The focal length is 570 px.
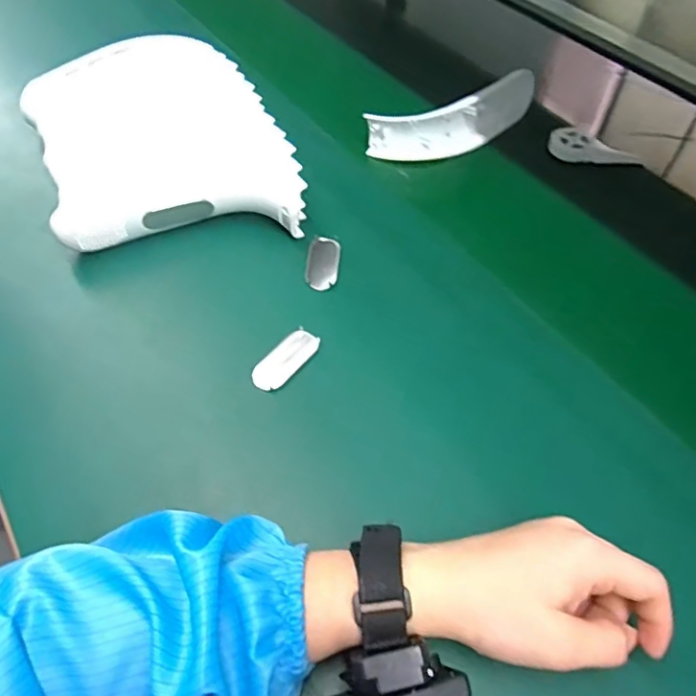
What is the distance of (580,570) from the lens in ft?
0.91

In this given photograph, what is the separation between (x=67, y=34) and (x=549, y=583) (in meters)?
0.95

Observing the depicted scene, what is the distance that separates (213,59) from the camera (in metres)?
0.60

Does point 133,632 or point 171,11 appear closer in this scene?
point 133,632

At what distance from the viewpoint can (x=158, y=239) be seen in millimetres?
497

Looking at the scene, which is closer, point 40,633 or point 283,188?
point 40,633

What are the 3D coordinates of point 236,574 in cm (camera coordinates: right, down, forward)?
(-5.3, 10.8, 27.2)

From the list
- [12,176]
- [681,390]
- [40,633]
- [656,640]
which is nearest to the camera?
[40,633]

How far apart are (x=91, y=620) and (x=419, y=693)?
0.490ft

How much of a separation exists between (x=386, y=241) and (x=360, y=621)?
12.49 inches

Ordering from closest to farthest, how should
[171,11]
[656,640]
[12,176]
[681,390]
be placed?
[656,640] → [681,390] → [12,176] → [171,11]

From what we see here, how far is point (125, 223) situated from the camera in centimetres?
47.9

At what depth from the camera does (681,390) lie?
18.71 inches

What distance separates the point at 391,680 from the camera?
25.3 cm

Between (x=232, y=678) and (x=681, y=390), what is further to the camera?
(x=681, y=390)

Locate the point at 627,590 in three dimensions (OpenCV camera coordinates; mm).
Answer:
(134, 116, 274)

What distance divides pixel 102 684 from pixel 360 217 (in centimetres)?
38.2

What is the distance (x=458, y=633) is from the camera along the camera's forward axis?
278mm

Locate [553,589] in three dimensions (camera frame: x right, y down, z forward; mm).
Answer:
(98, 115, 274)

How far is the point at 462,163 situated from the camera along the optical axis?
0.61 metres

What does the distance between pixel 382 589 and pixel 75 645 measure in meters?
0.14

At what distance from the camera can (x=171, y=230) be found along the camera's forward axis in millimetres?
499

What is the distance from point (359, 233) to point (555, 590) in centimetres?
32.2
